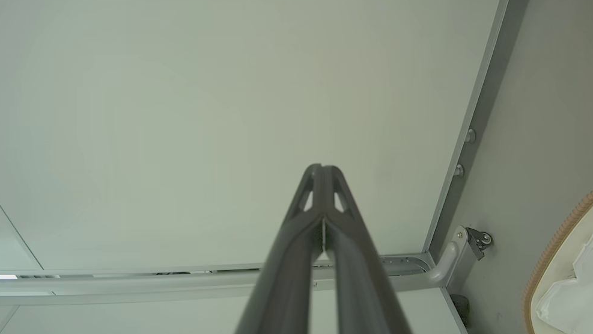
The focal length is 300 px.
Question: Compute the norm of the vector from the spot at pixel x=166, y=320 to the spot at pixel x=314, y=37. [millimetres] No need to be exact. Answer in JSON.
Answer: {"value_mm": 746}

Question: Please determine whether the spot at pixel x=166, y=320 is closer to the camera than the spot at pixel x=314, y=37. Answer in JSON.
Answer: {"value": false}

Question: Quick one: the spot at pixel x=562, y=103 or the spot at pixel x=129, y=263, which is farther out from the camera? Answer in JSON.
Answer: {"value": "spot at pixel x=129, y=263"}

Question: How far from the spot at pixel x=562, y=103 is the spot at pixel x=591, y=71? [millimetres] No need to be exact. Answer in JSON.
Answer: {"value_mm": 73}

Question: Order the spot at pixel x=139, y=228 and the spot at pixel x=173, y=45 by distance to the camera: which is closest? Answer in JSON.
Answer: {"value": "spot at pixel x=173, y=45"}

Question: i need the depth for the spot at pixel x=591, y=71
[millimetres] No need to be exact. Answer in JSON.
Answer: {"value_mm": 435}

